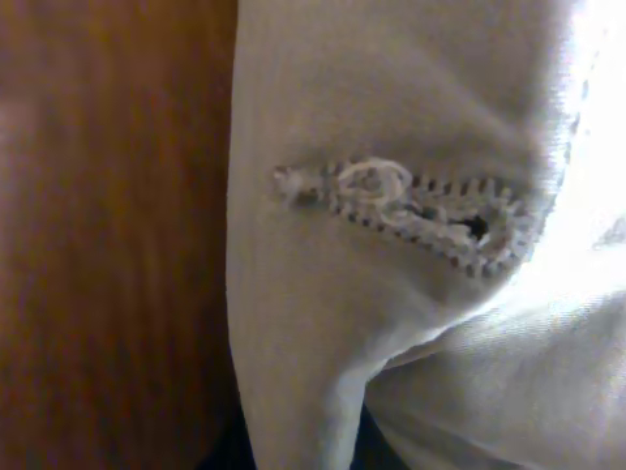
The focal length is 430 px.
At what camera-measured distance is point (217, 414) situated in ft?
0.28

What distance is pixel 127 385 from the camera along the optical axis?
0.07 m

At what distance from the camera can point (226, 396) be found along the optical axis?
85 millimetres

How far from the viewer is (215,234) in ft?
0.25

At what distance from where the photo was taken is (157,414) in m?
0.07

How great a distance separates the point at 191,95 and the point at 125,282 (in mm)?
32

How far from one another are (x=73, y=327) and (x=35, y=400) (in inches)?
0.46

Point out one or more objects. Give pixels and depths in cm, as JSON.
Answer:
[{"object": "cloth", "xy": [428, 196], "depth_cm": 6.0}]

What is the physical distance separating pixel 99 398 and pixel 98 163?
3.8 centimetres

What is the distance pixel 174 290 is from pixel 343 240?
0.104 ft

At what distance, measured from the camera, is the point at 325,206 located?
61 mm

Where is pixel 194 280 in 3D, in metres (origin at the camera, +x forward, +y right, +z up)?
(0.074, -0.021, -0.008)

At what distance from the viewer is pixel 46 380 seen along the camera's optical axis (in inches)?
2.39

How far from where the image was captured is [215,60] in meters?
0.07

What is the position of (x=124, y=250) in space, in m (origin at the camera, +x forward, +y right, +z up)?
(0.065, -0.029, -0.002)
